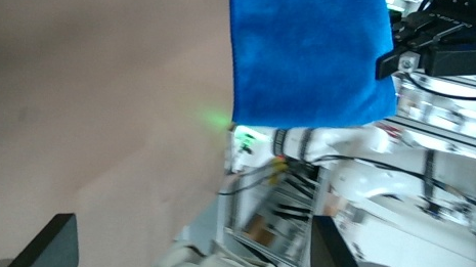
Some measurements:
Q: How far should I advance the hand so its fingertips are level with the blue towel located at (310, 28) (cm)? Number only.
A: 23.3
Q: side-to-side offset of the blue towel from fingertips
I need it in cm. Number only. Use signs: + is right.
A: +9.9
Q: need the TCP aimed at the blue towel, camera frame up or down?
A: up
